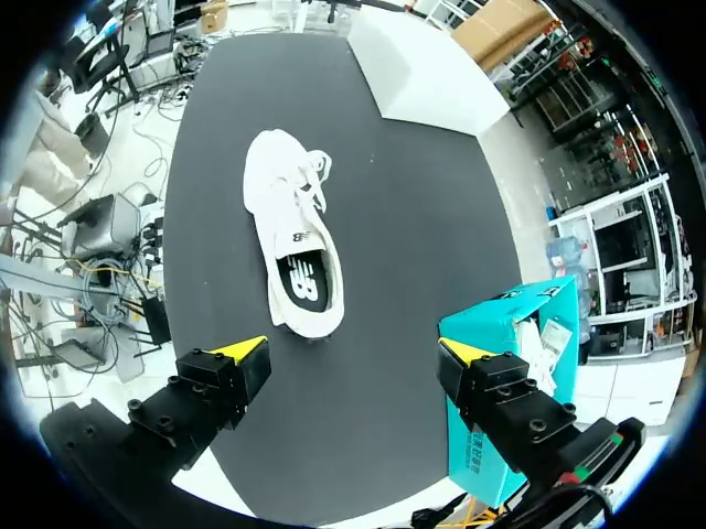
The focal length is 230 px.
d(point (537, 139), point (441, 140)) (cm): 376
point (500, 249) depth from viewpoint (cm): 46
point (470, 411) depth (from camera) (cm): 7
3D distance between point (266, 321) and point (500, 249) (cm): 49
